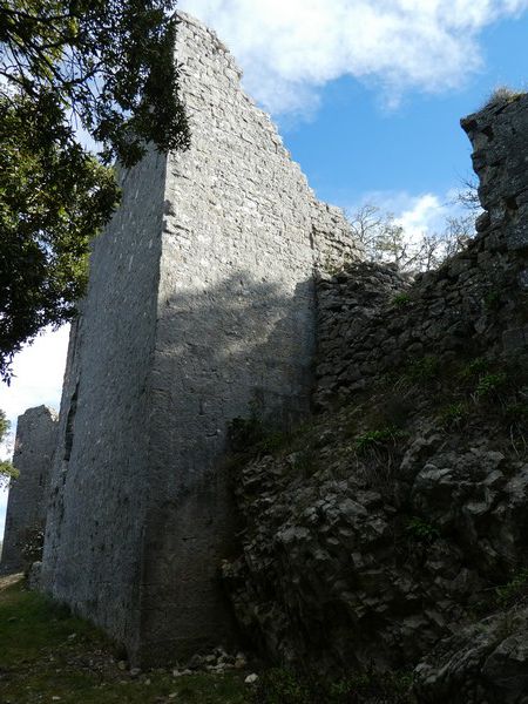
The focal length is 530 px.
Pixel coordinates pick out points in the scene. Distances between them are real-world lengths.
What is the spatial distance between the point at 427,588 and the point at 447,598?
196mm

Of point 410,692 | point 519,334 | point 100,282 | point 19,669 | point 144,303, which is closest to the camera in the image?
point 410,692

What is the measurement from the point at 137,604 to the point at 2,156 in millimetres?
5966

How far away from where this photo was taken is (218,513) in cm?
720

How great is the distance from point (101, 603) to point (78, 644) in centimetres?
59

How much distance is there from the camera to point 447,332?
693cm

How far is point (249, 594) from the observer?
6336 mm

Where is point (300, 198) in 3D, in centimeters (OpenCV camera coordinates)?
(74, -305, 1057)

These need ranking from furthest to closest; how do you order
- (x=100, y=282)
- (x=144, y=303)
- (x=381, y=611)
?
(x=100, y=282)
(x=144, y=303)
(x=381, y=611)

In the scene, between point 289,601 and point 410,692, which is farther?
point 289,601

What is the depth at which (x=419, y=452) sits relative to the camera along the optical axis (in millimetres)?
5184

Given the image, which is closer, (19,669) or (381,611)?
(381,611)

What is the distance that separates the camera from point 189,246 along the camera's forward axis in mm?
8320

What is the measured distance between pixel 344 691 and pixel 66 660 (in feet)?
13.9

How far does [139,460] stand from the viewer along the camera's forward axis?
7227 millimetres

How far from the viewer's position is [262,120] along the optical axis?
1055cm

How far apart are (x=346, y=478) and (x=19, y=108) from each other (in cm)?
590

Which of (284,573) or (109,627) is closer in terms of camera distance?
(284,573)

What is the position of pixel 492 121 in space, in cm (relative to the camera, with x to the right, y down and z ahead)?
(276, -279, 642)

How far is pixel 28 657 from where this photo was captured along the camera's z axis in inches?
279

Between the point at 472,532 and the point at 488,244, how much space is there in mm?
3681

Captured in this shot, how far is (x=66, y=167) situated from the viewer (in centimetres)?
685

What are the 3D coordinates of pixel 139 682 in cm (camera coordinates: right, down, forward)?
(-135, 356, 571)
